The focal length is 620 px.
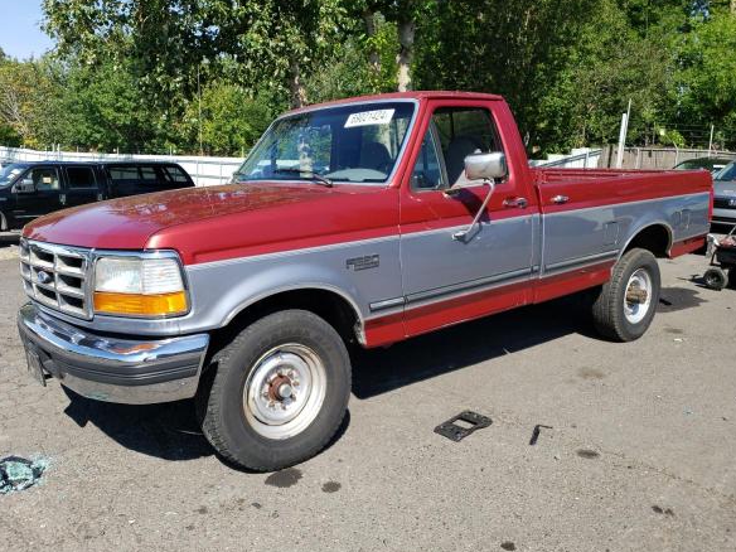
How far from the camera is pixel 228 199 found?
12.6ft

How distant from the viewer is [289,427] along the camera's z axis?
3.63 meters

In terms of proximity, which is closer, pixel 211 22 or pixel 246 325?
pixel 246 325

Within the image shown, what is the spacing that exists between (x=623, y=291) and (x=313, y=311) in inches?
127

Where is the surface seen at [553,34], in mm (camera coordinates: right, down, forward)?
(4991, -6482, 16891)

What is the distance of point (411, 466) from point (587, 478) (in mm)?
982

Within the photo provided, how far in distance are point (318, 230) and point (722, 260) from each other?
6498 mm

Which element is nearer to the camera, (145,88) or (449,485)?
(449,485)

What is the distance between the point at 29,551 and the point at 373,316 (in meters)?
2.13

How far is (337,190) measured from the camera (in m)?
3.93

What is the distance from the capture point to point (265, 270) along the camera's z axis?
10.8 feet

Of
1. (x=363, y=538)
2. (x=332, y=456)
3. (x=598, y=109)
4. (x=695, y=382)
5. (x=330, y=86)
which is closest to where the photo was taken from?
(x=363, y=538)

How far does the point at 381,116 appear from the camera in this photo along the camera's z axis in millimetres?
4267

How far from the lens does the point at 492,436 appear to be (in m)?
3.98

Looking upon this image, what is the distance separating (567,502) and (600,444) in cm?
78

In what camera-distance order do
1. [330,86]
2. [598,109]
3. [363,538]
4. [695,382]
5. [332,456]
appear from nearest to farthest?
[363,538] → [332,456] → [695,382] → [598,109] → [330,86]

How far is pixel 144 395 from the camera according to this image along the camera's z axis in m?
3.06

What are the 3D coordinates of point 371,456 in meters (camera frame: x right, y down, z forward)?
(0.02, 1.09, 3.73)

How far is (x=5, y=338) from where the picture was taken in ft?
19.9

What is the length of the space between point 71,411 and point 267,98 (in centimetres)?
2770

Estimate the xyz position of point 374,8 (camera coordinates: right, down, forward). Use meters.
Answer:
(0.15, -5.94, 13.91)

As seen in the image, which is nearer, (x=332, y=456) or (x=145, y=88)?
(x=332, y=456)

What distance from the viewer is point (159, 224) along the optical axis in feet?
10.4
